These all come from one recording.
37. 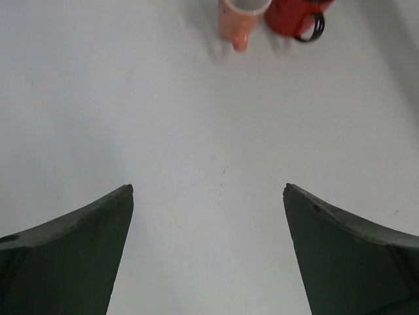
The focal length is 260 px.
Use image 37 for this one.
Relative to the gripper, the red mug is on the right.
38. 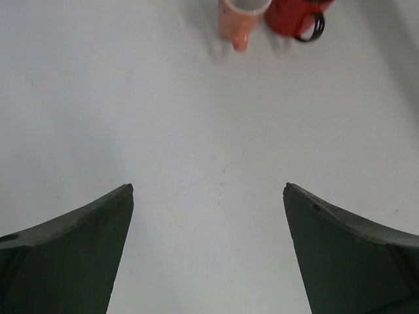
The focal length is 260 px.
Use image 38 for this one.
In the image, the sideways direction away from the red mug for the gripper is left.
